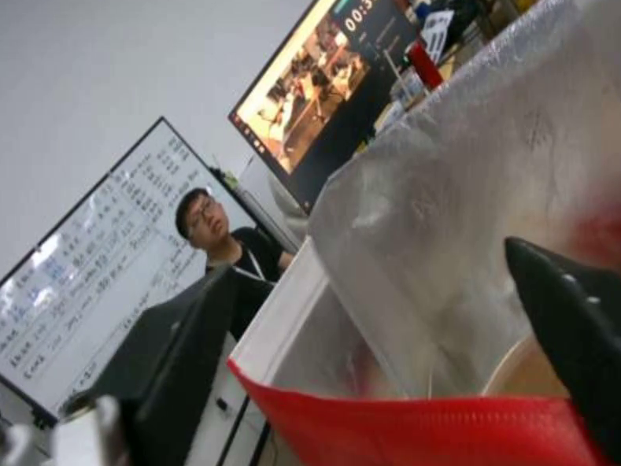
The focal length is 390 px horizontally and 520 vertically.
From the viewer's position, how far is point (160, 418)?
0.081 metres

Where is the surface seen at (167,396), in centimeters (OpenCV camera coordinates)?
(-3.0, 2.6, 8.3)

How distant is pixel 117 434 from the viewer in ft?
0.245

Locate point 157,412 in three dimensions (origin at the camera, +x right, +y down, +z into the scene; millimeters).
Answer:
(-31, 27, 79)

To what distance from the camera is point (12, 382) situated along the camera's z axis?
1.834 m

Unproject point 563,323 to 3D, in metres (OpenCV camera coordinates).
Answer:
(0.065, 0.018, 0.094)

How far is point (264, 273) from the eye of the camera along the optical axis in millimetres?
1807

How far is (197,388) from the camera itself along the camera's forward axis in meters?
0.097

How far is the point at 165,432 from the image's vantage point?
83mm

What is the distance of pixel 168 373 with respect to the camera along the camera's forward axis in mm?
84

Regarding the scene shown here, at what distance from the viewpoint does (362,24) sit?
129.3 cm

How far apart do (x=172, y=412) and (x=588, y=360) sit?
0.310 feet

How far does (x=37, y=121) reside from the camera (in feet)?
7.149
